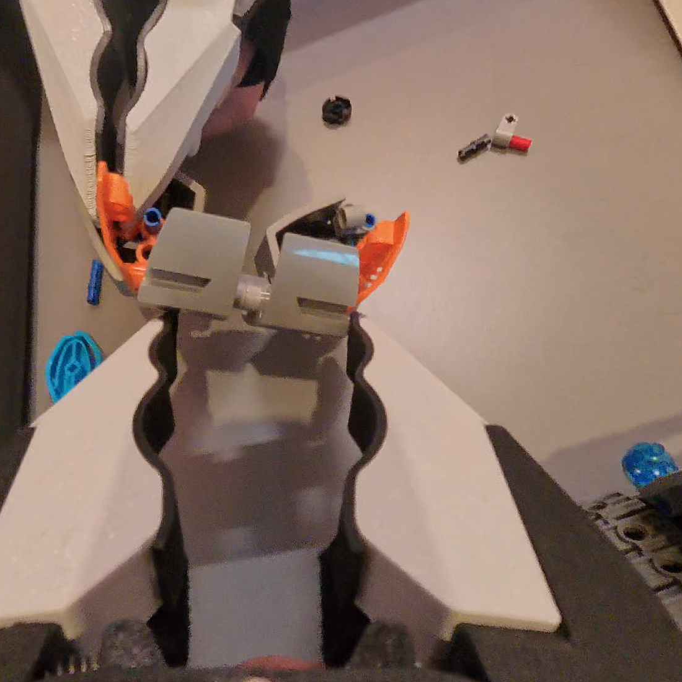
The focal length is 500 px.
nearest pick (point x=136, y=208, point x=496, y=454):
point x=496, y=454
farthest of point x=49, y=64 and point x=190, y=637:
point x=190, y=637
point x=106, y=326 distance to camera:
8.9 inches
viewer distance to point x=276, y=537:
7.4 inches
point x=132, y=5 distance to camera:
6.2 inches
straight-line distance point x=49, y=64 to point x=106, y=326:
4.8 inches
